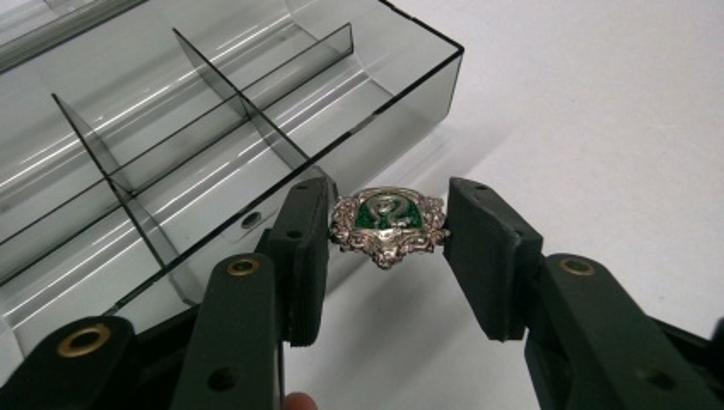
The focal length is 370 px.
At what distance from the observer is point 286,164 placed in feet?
0.520

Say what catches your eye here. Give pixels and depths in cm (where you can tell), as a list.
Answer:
- smoky clear compartment box [212, 128]
- small ornate silver brooch [390, 226]: 9.4 cm

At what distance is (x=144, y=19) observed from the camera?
0.579 feet

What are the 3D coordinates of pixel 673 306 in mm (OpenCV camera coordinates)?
(106, 35, 124)

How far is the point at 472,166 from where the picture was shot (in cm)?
15.5

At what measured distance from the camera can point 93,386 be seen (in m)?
0.048

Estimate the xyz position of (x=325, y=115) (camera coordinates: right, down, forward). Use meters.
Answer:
(-0.016, -0.041, 0.171)

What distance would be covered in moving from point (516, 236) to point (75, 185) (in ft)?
0.590

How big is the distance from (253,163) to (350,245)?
0.085m

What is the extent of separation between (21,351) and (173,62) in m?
0.140

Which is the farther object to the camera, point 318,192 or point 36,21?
point 36,21

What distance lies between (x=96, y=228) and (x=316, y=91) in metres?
0.110

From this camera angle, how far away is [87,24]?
0.502 ft

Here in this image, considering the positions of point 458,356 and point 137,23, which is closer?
point 458,356

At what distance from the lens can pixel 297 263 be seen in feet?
0.244

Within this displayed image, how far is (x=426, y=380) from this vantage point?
4.65 inches

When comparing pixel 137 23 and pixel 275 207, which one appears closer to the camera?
pixel 275 207

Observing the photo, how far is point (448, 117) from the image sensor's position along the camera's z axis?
16.8 centimetres
